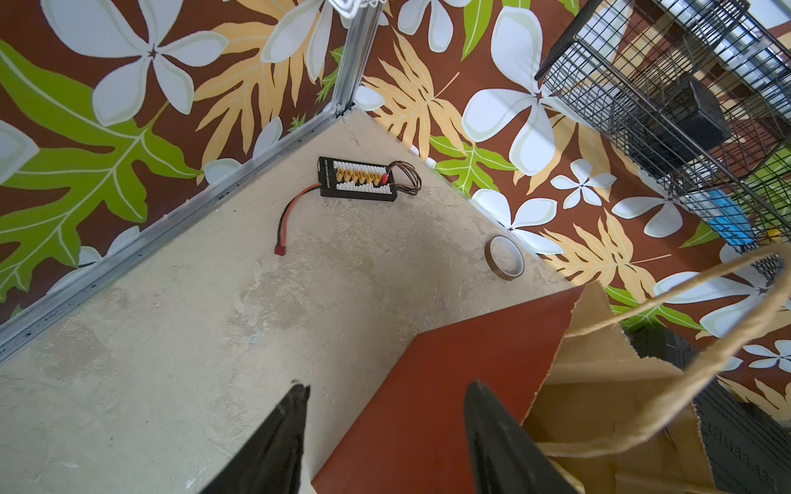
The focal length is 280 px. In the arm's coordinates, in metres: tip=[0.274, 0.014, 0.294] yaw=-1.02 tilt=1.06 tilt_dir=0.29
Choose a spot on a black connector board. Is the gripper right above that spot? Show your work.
Black connector board: pixel (342, 179)
Spot straight below the gripper: (291, 414)
Error right in the image ≈ 0.024 m
Error up in the image ≈ 0.328 m
Image right, in the arm's axes = (cos(yaw), sin(yaw)) = (cos(-1.02), sin(-1.02)) = (0.523, -0.852)
Image up, in the arm's axes = (-sin(yaw), cos(yaw)) = (0.852, 0.523)
Move = error right * image right + error up * image up = 0.024 * (0.523, -0.852) + 0.328 * (0.852, 0.523) = (0.292, 0.151) m
New position = tip + move = (0.274, 0.014) + (0.292, 0.151) = (0.566, 0.165) m
Distance to move = sqrt(0.292^2 + 0.151^2) = 0.329 m
Lined up (within 0.02 m)? 0.329 >= 0.02, so no
